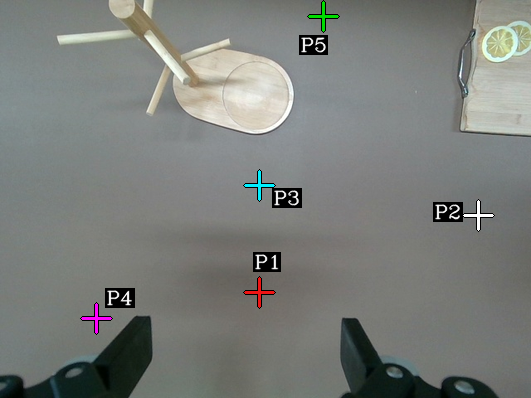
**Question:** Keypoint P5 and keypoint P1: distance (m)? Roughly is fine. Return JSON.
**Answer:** {"value_m": 0.53}

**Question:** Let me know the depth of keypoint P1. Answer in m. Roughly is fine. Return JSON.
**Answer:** {"value_m": 0.64}

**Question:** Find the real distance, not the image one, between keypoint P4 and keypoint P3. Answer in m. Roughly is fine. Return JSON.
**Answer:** {"value_m": 0.43}

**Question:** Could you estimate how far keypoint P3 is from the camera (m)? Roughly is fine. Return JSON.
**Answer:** {"value_m": 0.61}

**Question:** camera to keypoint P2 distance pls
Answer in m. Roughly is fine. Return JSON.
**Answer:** {"value_m": 0.62}

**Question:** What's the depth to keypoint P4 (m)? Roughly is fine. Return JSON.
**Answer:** {"value_m": 0.65}

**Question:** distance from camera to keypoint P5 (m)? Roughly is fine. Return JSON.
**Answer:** {"value_m": 0.57}

